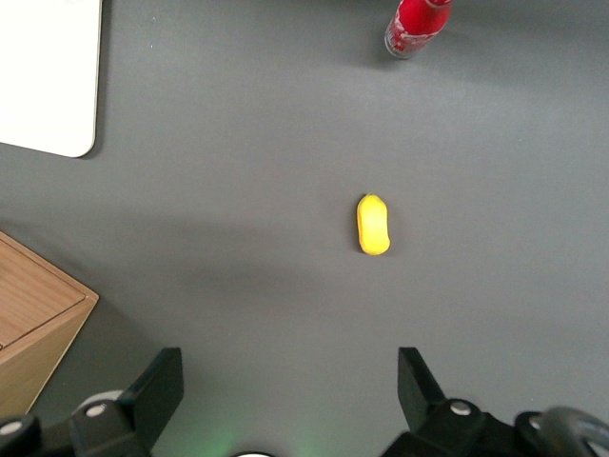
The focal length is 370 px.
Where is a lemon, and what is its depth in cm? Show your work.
Pixel: (373, 225)
Endpoints: (370, 193), (375, 255)
Span in the image = √((375 − 370)² + (255 − 193)²) = 62 px
Physical span ≈ 8.6 cm
Depth = focal length × physical span ÷ span in the image = 370 × 8.6 ÷ 62 = 51.3 cm
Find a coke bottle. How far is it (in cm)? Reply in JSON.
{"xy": [417, 25], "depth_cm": 36.5}
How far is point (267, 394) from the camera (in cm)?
62.1
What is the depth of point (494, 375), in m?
0.594
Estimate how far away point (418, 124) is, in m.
0.505
